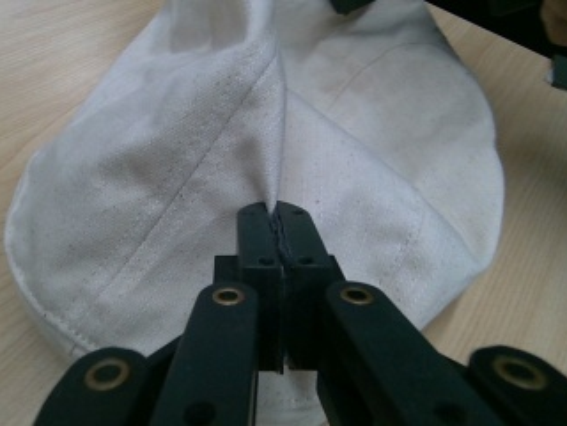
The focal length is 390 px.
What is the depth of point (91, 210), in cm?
11.8
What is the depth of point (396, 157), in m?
0.191
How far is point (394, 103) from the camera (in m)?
0.208
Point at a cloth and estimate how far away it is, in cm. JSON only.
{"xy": [268, 102], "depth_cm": 12.1}
